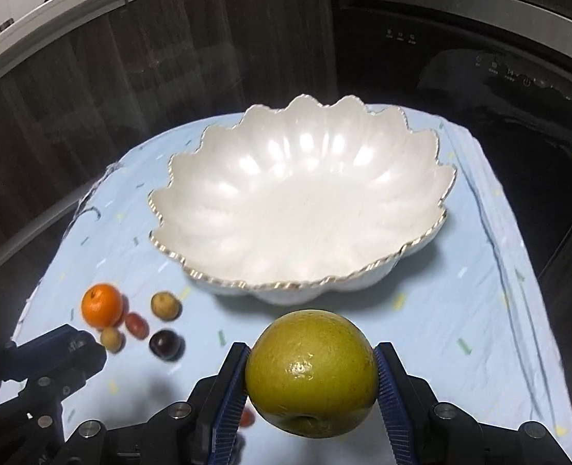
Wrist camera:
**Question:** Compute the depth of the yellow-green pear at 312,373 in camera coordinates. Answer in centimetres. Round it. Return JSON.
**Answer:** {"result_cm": 9}

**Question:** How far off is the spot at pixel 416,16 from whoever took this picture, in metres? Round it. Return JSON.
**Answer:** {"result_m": 0.41}

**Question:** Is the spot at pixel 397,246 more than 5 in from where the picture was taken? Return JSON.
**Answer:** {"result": true}

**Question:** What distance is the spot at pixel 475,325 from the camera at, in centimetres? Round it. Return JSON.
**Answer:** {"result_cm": 21}

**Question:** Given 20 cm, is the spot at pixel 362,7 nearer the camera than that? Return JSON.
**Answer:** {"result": false}

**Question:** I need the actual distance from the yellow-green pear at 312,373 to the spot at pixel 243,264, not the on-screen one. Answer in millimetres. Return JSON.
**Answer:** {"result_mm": 209}

